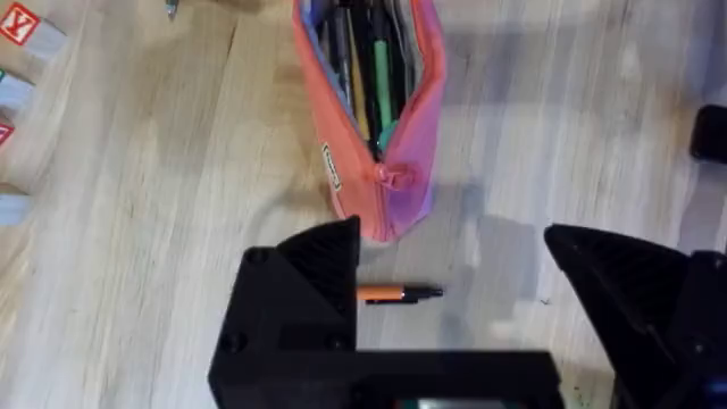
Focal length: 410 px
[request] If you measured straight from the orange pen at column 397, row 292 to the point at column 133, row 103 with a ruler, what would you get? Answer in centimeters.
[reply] 29.0 cm
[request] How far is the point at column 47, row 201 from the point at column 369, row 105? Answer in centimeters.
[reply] 30.3 cm
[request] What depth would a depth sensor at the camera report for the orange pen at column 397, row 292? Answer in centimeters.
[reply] 34.5 cm
